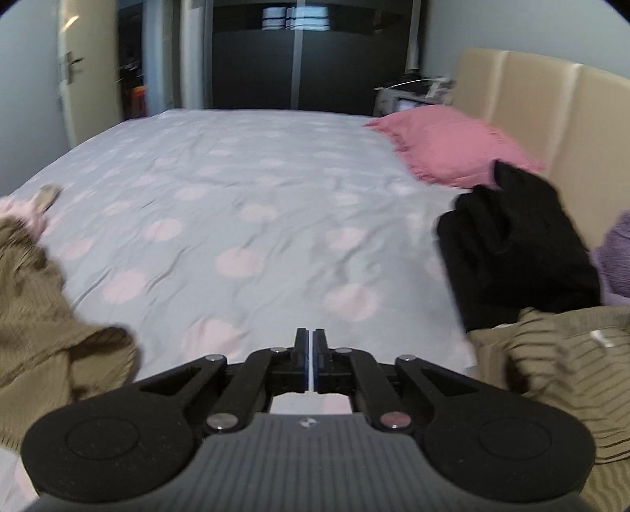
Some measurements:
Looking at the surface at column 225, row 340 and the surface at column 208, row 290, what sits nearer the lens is the surface at column 225, row 340.
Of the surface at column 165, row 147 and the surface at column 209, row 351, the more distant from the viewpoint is the surface at column 165, row 147.
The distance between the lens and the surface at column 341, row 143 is 0.908 meters.
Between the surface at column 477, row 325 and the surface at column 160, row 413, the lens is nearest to the surface at column 160, row 413.
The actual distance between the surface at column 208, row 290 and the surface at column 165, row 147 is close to 0.715 meters.
